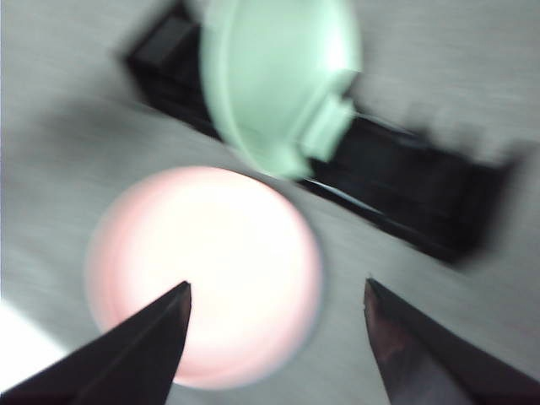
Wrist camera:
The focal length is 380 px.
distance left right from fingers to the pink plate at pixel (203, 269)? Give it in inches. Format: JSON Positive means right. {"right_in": -2.9}
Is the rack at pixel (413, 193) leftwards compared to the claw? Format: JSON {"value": false}
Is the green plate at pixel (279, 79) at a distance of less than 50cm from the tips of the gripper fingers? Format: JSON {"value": true}
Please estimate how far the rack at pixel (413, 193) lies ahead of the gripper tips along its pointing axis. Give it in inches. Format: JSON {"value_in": 10.3}
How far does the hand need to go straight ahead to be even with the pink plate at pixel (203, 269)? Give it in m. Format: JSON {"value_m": 0.230}
